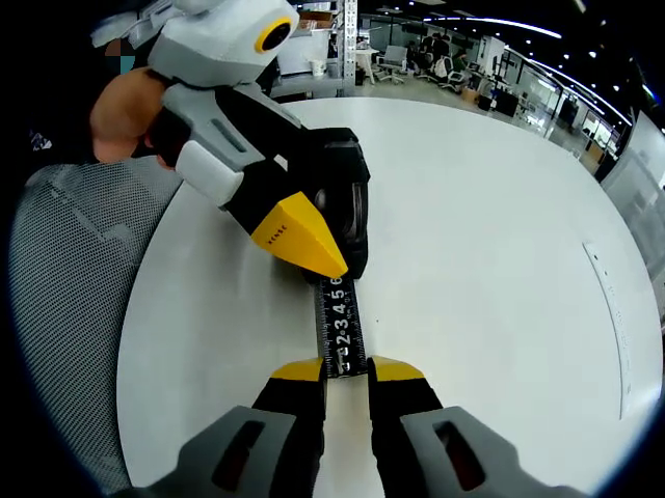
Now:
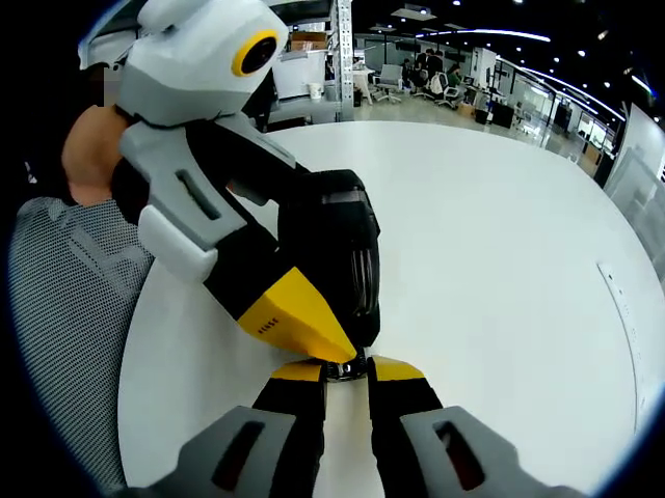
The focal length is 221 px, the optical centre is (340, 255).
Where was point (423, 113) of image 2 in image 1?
[425, 95]
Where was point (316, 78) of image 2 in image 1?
[319, 55]
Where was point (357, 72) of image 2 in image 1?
[361, 51]
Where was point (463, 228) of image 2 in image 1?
[452, 195]
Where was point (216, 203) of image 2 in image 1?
[243, 143]
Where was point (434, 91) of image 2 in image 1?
[438, 75]
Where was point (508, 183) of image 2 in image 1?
[500, 162]
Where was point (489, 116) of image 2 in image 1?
[493, 103]
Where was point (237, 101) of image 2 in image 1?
[255, 72]
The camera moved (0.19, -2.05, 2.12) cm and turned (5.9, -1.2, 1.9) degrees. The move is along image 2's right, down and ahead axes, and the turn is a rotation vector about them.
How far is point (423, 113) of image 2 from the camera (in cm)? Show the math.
Same point in image 1: (425, 95)
Lens distortion: too large to triangulate
Depth: about 278.4 cm
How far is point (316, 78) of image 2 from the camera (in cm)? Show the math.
Same point in image 1: (319, 55)
Lens distortion: too large to triangulate
Depth: about 85.4 cm
